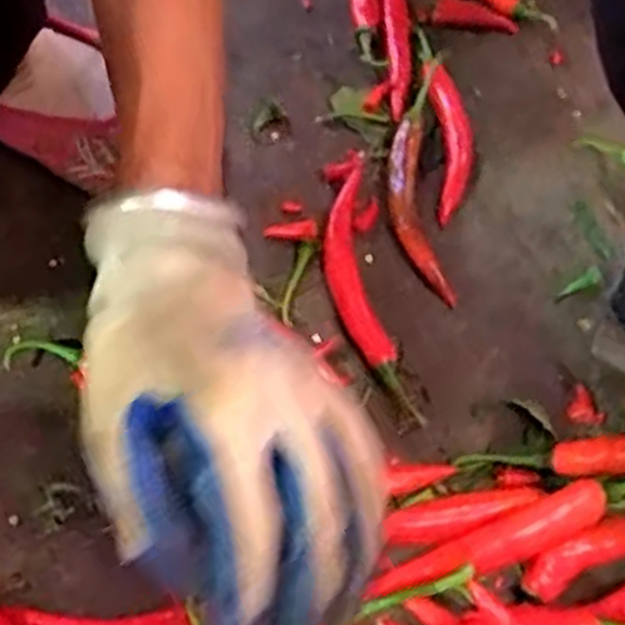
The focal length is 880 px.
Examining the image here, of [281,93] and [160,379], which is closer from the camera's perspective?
[160,379]

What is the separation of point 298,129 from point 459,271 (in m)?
0.13

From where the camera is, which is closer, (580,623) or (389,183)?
(580,623)

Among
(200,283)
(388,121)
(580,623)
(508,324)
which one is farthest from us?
(388,121)

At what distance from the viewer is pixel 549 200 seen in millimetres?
514

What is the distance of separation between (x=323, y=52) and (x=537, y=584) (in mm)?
338

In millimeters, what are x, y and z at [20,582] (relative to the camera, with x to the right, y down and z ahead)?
(-133, 122, 409)

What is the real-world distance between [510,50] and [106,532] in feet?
1.28

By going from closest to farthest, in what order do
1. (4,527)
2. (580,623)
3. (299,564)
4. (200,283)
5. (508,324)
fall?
(299,564) < (200,283) < (580,623) < (4,527) < (508,324)

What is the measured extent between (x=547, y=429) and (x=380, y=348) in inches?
3.60

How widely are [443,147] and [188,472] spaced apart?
0.996 feet

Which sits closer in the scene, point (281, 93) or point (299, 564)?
point (299, 564)

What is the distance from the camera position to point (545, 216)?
1.662 feet

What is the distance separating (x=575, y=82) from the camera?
0.55 m

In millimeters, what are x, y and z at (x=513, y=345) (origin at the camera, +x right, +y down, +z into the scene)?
(107, 17, 471)

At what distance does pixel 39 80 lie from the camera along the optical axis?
1.547 ft

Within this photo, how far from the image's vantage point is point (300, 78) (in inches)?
21.48

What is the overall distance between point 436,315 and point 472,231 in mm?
61

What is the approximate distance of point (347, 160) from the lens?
51.1cm

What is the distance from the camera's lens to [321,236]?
1.612ft

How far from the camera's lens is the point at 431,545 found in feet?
1.34

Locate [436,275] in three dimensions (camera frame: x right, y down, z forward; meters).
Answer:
(0.067, -0.021, 0.477)

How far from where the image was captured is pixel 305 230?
1.597ft
